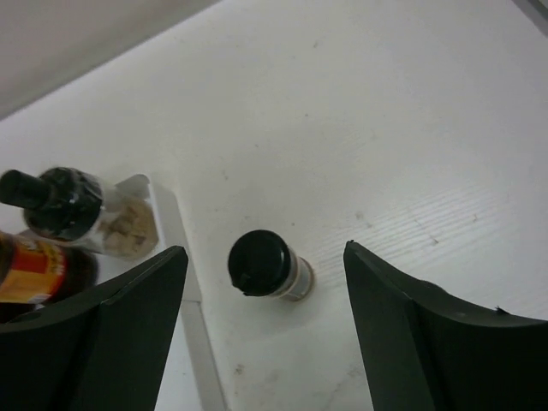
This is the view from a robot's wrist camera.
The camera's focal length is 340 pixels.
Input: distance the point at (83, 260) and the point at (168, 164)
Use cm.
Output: approximately 13 cm
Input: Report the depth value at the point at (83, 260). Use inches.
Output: approximately 13 in
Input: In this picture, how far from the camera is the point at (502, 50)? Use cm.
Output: approximately 32 cm
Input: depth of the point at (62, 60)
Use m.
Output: approximately 0.47 m
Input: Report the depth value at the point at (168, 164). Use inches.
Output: approximately 15 in
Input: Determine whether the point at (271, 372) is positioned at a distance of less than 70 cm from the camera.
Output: yes
